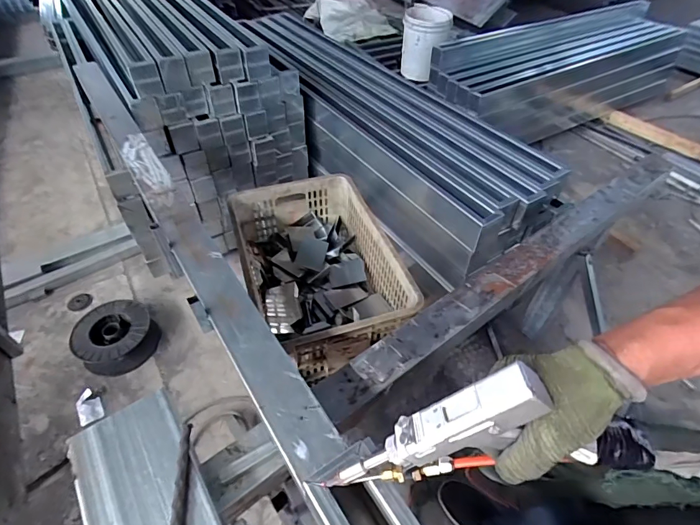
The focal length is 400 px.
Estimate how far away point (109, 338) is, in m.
1.423
